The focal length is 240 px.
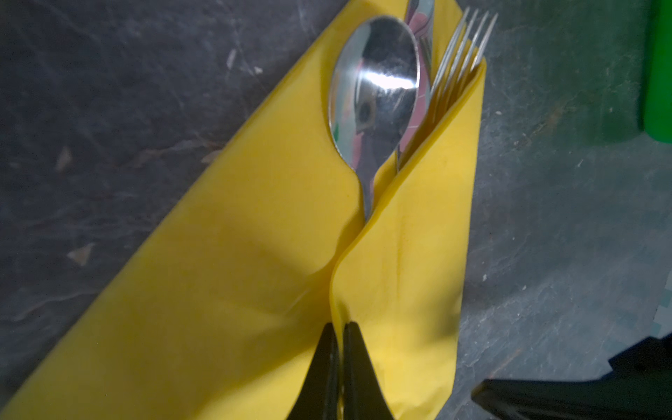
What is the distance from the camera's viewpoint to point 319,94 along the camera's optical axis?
0.079 meters

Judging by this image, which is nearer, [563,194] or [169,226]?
[169,226]

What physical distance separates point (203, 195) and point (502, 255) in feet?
0.559

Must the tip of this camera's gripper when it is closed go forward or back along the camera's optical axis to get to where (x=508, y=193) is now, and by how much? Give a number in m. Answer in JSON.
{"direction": "forward", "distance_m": 0.047}

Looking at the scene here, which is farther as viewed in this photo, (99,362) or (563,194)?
(563,194)

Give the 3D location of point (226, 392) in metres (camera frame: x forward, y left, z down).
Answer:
(0.086, 0.041, 0.065)

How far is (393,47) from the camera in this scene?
79 mm

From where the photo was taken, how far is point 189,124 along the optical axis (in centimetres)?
6.9

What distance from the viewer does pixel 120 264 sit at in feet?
0.223

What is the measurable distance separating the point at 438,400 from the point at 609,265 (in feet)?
0.798

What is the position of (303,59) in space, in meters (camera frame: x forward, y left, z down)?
(0.077, 0.011, -0.044)

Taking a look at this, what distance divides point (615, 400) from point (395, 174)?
0.116 meters

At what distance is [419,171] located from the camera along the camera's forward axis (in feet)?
0.333

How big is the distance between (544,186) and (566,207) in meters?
0.039

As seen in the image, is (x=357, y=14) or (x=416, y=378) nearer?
(x=357, y=14)

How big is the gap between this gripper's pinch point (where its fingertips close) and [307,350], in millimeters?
15

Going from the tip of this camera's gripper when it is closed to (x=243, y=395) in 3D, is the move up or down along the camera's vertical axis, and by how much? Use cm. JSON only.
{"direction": "down", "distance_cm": 1.8}

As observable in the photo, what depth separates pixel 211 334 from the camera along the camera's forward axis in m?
0.080

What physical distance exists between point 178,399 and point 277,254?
5.5 centimetres

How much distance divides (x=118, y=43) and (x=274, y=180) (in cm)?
5.0

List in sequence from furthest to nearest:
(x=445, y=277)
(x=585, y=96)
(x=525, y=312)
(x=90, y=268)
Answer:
(x=525, y=312) > (x=585, y=96) > (x=445, y=277) > (x=90, y=268)

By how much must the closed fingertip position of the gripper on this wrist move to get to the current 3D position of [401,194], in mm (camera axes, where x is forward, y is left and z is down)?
(6, -28, -55)

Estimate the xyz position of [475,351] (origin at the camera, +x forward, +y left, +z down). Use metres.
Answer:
(0.161, -0.094, 0.095)

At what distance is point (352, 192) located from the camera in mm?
92

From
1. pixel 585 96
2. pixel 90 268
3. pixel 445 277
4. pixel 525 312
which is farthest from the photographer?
pixel 525 312

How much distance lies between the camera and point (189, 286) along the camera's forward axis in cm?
7.4

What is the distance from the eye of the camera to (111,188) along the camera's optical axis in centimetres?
6.4
